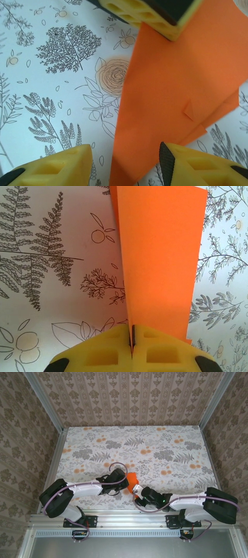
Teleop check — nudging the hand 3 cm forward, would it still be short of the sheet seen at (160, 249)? Yes
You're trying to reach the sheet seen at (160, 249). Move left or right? Right
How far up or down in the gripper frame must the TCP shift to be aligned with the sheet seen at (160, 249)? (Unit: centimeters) 1.7 cm up
